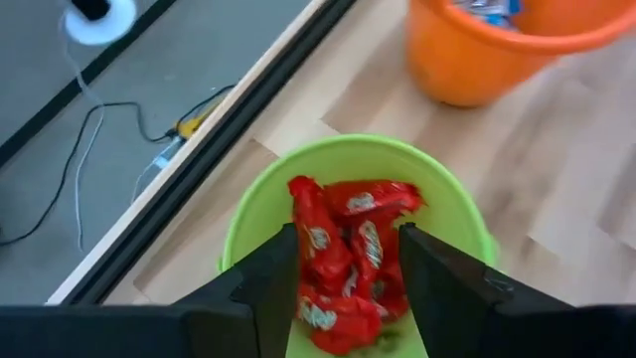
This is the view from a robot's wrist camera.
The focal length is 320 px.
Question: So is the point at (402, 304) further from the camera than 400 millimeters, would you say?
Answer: no

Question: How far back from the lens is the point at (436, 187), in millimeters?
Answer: 197 millimeters

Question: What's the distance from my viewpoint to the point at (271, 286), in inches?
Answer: 2.8 inches

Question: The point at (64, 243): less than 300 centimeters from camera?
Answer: yes

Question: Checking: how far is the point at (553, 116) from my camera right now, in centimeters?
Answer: 31.6 centimeters

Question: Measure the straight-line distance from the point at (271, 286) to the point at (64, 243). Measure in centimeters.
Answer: 142.3 centimeters

